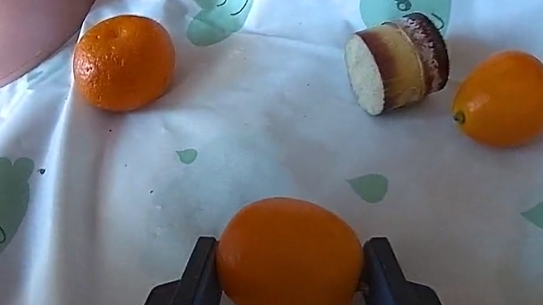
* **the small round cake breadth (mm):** 40
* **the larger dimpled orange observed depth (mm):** 166
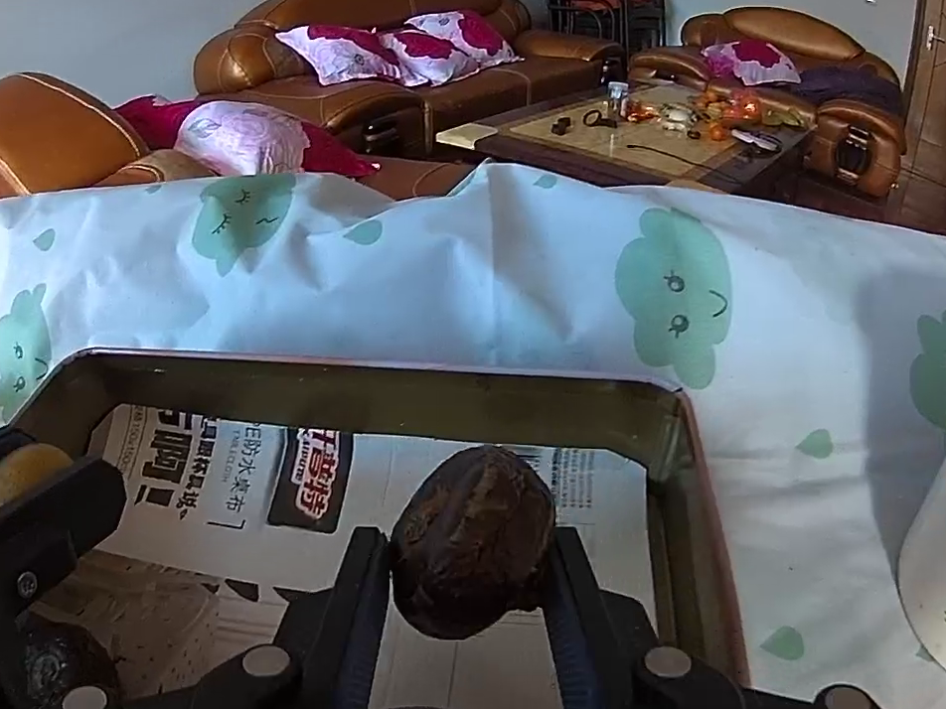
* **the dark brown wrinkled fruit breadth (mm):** 30
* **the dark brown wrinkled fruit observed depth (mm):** 98
